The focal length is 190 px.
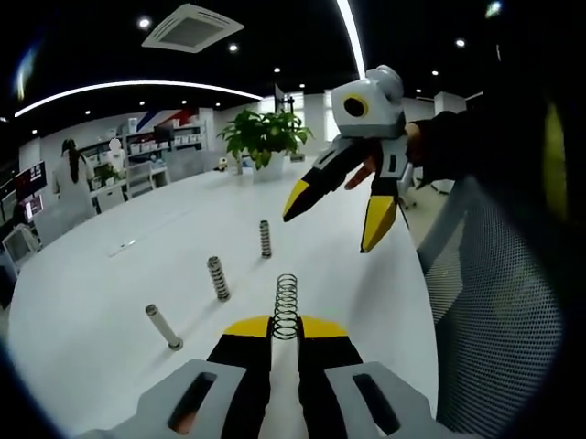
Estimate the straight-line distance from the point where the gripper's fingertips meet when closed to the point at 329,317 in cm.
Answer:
9.1

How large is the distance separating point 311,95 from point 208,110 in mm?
3605

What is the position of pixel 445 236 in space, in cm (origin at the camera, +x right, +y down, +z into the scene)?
(26.1, 1.6, 24.6)

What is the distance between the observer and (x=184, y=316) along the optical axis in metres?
0.185

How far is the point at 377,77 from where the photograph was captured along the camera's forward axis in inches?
5.53

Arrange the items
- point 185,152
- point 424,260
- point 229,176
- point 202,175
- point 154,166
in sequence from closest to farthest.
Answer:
point 424,260
point 229,176
point 202,175
point 185,152
point 154,166

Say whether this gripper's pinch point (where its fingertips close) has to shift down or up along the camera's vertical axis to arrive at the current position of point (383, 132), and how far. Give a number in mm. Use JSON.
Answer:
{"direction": "up", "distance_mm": 159}

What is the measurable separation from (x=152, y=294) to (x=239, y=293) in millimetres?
132

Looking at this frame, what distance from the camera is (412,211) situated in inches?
107.82

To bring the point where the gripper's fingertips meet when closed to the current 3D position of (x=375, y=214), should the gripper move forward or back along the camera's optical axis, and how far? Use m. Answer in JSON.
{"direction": "forward", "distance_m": 0.028}

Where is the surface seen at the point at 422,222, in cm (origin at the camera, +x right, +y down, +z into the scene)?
(195.3, -6.5, 235.0)

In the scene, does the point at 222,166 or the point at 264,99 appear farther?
the point at 264,99

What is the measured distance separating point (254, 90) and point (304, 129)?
5.523 meters

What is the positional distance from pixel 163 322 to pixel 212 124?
727.4 centimetres

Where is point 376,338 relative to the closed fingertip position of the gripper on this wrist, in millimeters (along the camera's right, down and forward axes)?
(84, 53, 40)

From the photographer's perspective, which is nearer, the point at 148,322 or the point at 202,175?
the point at 148,322

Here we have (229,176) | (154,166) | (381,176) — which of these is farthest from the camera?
(154,166)

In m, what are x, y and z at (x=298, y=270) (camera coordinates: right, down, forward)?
(0.012, 0.061, 0.267)

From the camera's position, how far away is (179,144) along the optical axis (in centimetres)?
474.4

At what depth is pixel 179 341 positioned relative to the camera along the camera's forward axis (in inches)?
5.94

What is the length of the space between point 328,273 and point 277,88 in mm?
2353

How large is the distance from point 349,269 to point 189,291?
223mm

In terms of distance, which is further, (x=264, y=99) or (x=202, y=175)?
(x=264, y=99)

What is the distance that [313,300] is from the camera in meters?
0.213

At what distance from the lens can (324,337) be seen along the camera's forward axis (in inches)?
3.07

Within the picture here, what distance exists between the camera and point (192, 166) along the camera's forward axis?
86.55 inches

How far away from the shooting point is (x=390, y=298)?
7.97 inches
